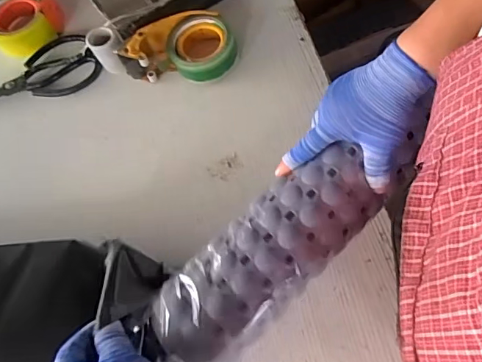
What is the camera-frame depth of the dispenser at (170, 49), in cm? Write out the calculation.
Edge pixels: (118, 51), (237, 50)
Physical span across the view ≈ 17.4 cm
Span in the image = √((237 − 118)² + (51 − 50)²) = 119 px
Focal length ≈ 450 px
Distance = focal length × physical span / span in the image = 450 × 17.4 / 119 = 65.8 cm
